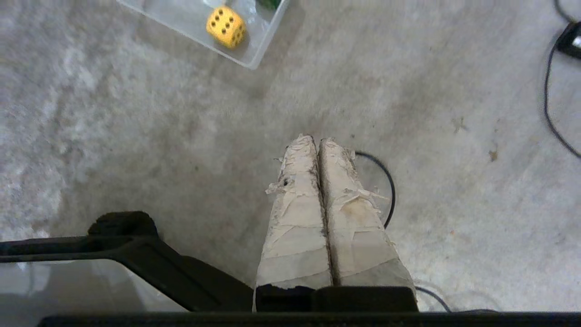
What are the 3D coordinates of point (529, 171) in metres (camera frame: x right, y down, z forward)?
(0.446, 0.012, 0.539)

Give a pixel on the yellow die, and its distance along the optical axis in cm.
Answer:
[227,26], 49.0 cm

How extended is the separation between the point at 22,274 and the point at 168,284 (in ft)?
0.53

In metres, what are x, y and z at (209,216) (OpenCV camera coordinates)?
(-0.158, 0.100, 0.568)

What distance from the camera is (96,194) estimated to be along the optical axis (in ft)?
1.89

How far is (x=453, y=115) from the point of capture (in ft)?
1.75

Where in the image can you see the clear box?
(249, 52)

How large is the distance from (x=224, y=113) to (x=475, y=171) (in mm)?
482

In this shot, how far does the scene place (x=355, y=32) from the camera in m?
0.53

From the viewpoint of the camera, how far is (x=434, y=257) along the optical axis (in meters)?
0.56

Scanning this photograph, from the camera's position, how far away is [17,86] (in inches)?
22.26

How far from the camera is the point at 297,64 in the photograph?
1.760 feet

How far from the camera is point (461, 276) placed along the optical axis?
0.56m

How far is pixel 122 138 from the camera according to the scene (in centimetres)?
56.4

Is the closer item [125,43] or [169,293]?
[169,293]

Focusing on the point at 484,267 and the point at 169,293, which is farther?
the point at 484,267

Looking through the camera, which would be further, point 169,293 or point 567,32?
point 567,32

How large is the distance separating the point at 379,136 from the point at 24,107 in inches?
27.05

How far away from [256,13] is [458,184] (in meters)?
0.49
